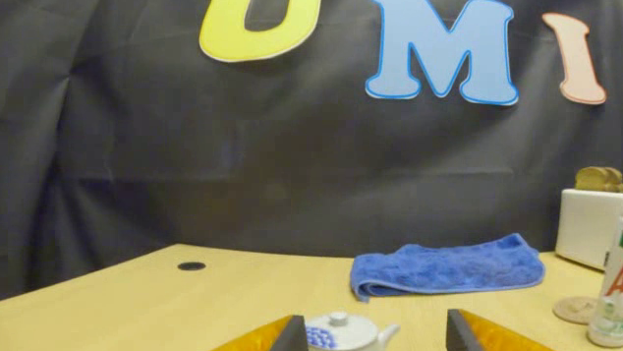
Give the depth of pixel <480, 64> relative to the camera. approximately 23.9 inches
How far is pixel <480, 282> from where the picture was taken? approximately 17.2 inches
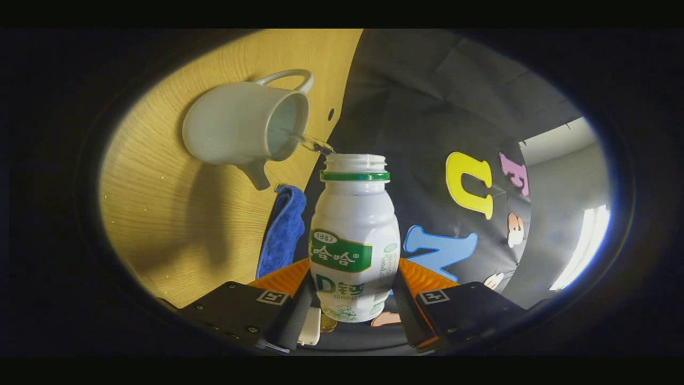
Give the depth of pixel <450, 140> relative to the camera. approximately 19.2 inches
How far is pixel <417, 269> from where the picture was taken? approximately 4.3 inches
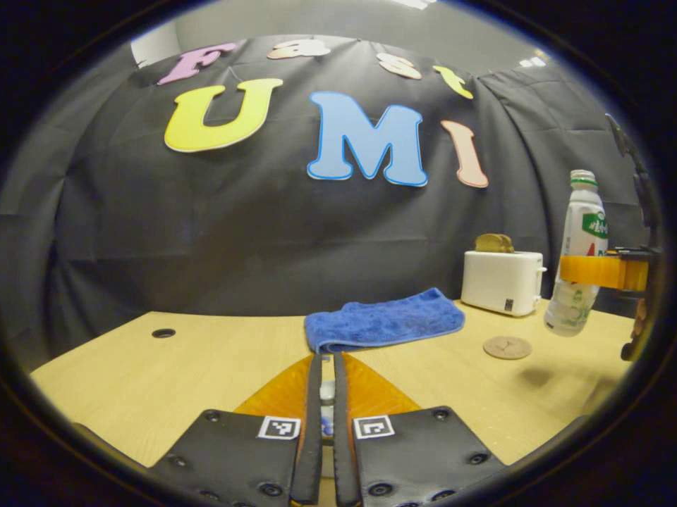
Give the depth of the wooden table seen at <189, 374> relative to the camera. approximately 9.4 inches
How far is the blue cloth seen at <383, 324> from where the picture was taken? approximately 16.6 inches
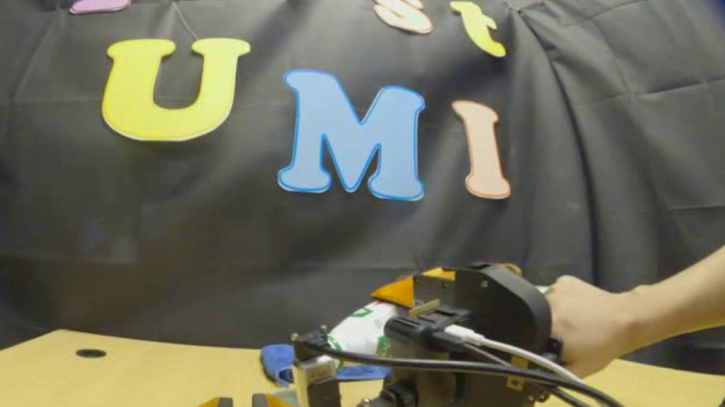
Give the depth of pixel <224, 258> relative to the camera. approximately 28.3 inches
How far is pixel <300, 30> from where the picture was taken? approximately 34.4 inches
